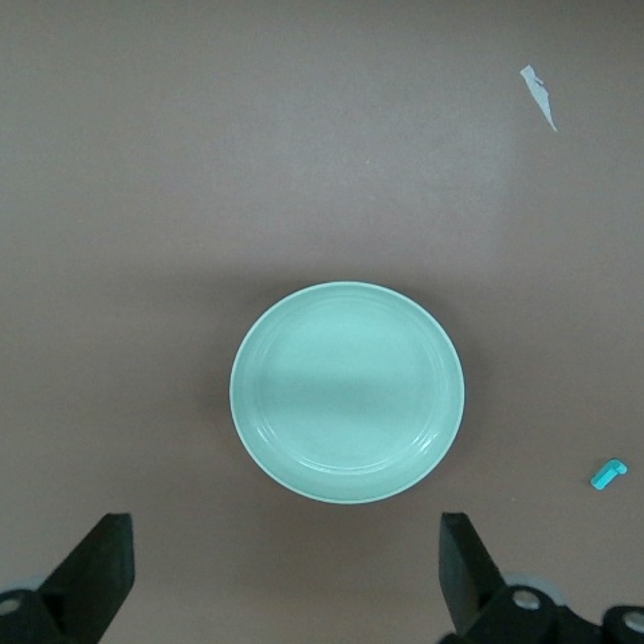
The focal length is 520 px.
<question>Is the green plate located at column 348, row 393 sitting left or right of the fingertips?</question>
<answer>right</answer>
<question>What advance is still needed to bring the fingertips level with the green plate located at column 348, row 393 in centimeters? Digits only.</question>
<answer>29.6</answer>
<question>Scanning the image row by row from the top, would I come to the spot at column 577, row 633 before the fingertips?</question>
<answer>no</answer>
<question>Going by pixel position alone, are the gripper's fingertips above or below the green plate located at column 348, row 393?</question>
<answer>below</answer>
